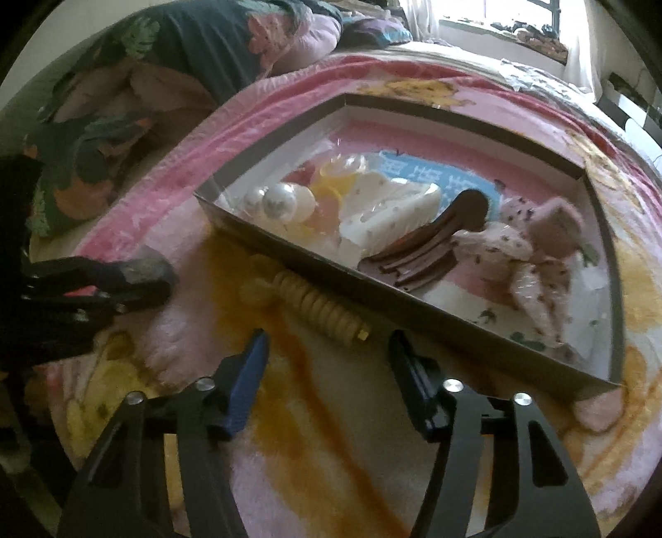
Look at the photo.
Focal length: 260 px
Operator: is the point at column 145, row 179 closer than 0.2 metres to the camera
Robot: no
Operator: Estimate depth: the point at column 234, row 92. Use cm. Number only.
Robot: 34.3
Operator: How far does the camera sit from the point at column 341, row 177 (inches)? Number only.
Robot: 6.8
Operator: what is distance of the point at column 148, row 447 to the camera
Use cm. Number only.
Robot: 4.7
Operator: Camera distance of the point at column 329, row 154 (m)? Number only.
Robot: 0.234
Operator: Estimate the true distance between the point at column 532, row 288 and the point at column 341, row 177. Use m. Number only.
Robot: 0.141
